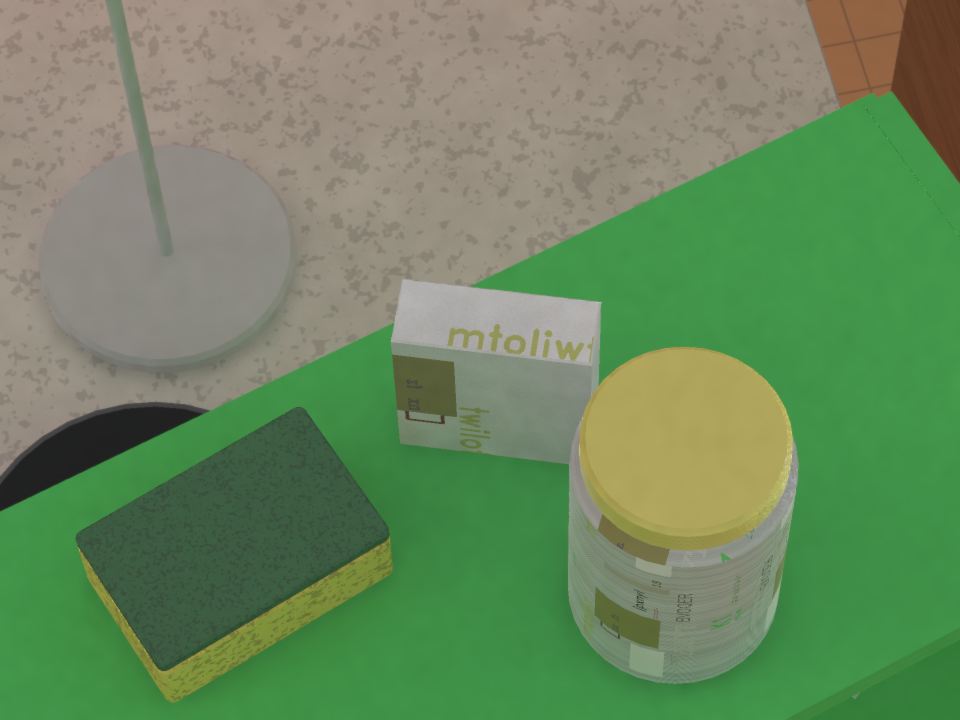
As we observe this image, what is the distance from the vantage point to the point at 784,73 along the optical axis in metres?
1.871

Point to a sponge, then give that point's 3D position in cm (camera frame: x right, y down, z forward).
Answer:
[236, 553], at (-9.1, 7.2, 113.2)

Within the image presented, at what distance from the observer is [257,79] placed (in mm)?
1877

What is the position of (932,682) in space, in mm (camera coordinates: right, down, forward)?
(196, 139, 1315)

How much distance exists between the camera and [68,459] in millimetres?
1695

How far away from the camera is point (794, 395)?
1.201 metres

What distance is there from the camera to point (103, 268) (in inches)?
70.77

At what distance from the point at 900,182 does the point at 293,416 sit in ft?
0.904

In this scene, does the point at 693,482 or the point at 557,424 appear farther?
the point at 557,424

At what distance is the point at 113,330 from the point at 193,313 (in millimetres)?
48

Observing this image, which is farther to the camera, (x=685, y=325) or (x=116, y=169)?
(x=116, y=169)

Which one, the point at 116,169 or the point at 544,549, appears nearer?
the point at 544,549

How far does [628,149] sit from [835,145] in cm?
59.5

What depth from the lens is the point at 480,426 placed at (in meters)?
1.170

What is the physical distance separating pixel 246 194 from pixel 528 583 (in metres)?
0.700

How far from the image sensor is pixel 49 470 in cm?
169.1

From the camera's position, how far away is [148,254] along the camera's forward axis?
180.2 cm

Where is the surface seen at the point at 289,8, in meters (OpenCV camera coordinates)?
(-0.119, -0.220, 1.902)
